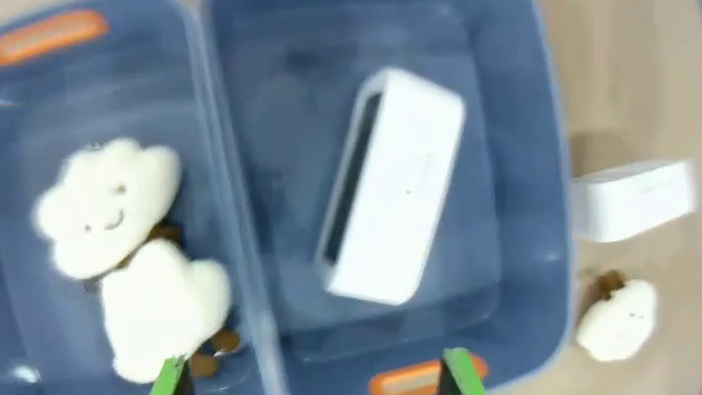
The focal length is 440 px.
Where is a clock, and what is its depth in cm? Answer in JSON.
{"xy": [397, 196], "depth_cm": 24.3}
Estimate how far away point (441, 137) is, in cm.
24.2
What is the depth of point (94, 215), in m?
0.245
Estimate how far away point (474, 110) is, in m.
0.319
